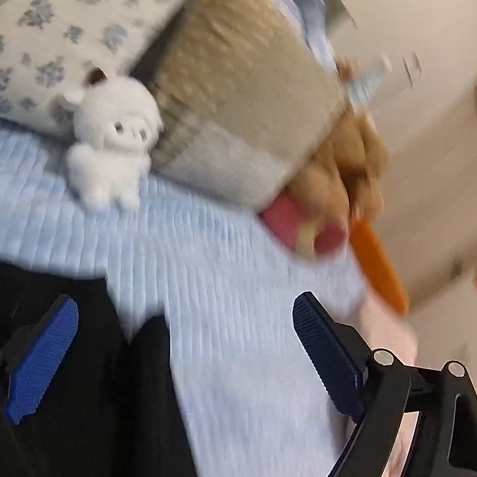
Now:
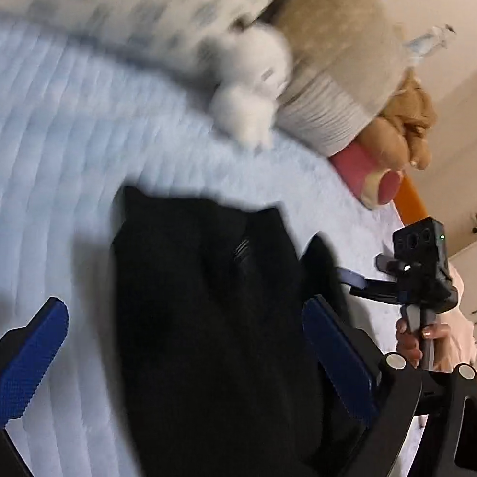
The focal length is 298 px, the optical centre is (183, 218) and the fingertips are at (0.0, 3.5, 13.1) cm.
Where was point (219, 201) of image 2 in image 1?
[28, 266]
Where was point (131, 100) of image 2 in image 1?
out of view
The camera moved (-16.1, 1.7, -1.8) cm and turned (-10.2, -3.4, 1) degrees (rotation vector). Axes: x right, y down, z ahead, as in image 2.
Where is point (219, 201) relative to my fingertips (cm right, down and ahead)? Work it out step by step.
Match in image 1: (28, 266)
Lens distortion: too large to triangulate
Estimated depth ~ 28.6 cm
Right of the camera = (x - centre x) * depth / focal length = (219 - 183) * 28.6 / 298 = 3.5 cm
Down from the camera = (y - centre y) * depth / focal length = (201 - 218) * 28.6 / 298 = -1.6 cm
Offset = (right, down, depth) - fingertips = (3.5, -1.6, 28.6) - (0.0, 3.5, 13.1) = (3.5, -5.1, 15.5) cm
Between the fingers? no
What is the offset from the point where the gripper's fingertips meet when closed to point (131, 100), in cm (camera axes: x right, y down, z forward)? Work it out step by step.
Match in image 1: out of view, so can't triangulate
Estimated depth ~ 29.6 cm
Right of the camera ~ -5.5 cm
Down from the camera ~ -12.6 cm
Offset = (right, down, depth) - fingertips = (-5.5, -12.6, 29.6) - (0.0, 3.5, 13.1) = (-5.5, -16.1, 16.5) cm
Between the fingers? no
